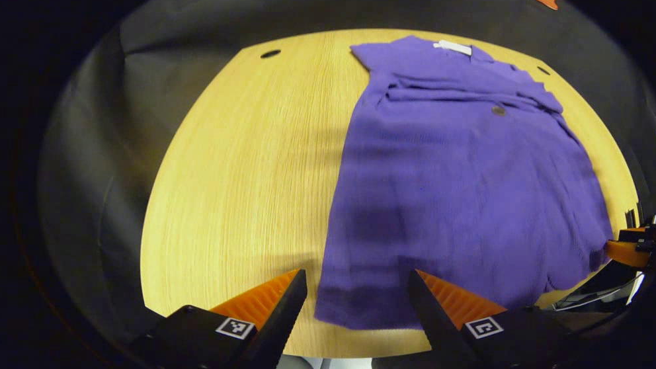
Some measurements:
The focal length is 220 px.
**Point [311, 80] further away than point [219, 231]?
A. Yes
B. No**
A

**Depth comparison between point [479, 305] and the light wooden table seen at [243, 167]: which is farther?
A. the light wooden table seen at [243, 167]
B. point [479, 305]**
A

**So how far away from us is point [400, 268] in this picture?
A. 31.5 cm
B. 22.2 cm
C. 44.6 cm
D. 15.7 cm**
D

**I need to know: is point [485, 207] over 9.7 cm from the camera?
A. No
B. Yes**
B

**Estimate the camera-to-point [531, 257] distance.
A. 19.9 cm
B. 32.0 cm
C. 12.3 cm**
C

